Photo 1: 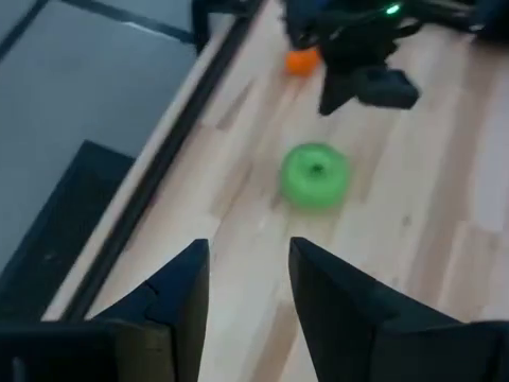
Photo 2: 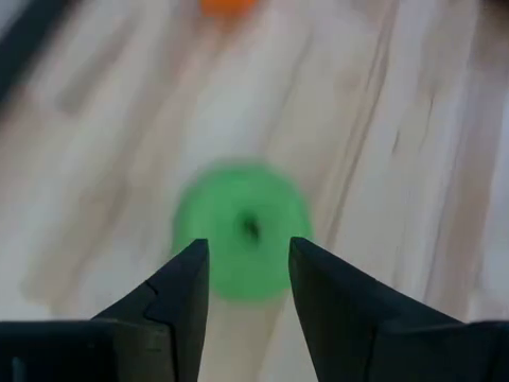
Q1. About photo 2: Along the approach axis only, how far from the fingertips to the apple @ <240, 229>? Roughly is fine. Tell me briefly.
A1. 60 millimetres from the fingertips.

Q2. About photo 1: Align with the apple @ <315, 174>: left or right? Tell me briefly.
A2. My answer: right.

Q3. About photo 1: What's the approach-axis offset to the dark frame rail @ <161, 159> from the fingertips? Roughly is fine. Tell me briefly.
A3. 348 millimetres forward.

